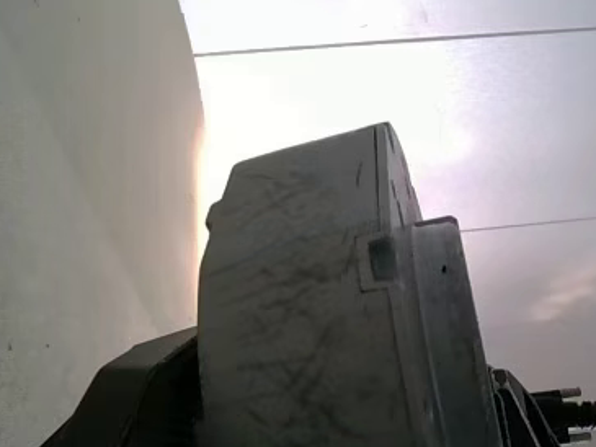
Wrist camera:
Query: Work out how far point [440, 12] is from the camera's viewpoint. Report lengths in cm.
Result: 76.3 cm.
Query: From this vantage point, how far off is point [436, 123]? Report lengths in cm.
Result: 85.1 cm.
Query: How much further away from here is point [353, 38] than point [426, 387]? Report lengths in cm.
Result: 70.5 cm.
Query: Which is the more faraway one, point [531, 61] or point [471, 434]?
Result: Point [531, 61].
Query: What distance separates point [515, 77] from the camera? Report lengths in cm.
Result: 81.2 cm.
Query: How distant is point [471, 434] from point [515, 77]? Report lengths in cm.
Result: 80.4 cm.
